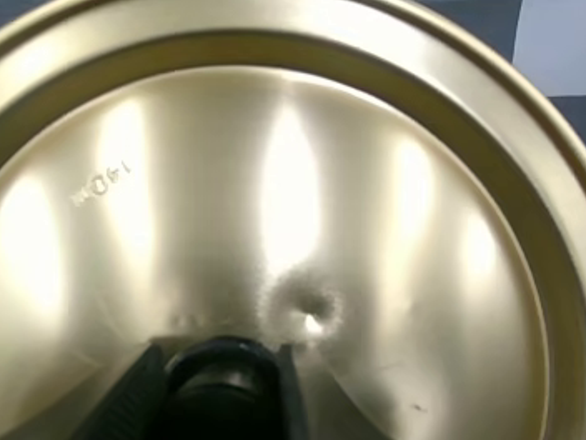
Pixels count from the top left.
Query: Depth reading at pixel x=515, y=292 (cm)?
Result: 15.2
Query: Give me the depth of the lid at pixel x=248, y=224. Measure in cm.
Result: 15.0
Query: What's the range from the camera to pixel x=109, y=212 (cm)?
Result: 15.0
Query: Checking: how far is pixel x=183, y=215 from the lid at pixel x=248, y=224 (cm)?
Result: 1.5
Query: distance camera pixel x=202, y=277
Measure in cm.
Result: 14.9
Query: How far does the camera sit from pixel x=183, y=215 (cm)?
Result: 15.0
